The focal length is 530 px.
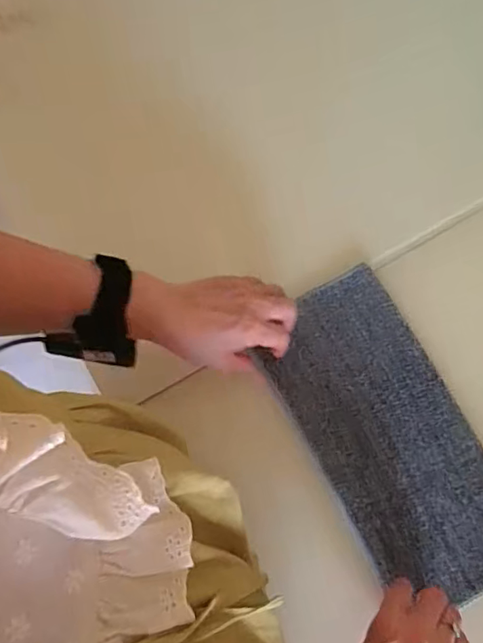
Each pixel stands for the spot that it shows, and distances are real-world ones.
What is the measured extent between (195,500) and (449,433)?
0.896 ft

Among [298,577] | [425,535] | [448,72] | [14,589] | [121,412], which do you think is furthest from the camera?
[448,72]

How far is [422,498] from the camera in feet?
1.448

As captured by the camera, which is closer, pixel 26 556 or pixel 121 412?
pixel 26 556

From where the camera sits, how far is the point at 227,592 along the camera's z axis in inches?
10.49

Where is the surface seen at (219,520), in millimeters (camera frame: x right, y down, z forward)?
(-12, 115, 293)

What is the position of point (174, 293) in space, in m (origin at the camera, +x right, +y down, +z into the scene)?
(-0.049, -0.018, 0.423)

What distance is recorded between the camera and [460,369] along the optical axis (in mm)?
518

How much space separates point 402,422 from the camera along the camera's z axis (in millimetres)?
462

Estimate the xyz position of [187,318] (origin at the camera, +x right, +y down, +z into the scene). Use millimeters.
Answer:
(-39, 1, 419)

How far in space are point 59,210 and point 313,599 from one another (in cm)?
58.2

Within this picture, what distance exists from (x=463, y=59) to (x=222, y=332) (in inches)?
24.31

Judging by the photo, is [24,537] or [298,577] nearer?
[24,537]

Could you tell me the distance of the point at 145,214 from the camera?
78.4 cm

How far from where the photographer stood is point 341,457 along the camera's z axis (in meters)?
0.459

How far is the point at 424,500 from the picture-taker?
441 mm

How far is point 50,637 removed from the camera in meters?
0.185

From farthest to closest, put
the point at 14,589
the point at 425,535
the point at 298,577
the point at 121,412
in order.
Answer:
1. the point at 298,577
2. the point at 425,535
3. the point at 121,412
4. the point at 14,589

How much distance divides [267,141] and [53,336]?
1.478 ft

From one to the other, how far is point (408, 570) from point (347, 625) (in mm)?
77

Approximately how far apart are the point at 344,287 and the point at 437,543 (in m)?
0.251

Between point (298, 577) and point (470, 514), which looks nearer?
point (470, 514)

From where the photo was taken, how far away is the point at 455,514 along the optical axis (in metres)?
0.434
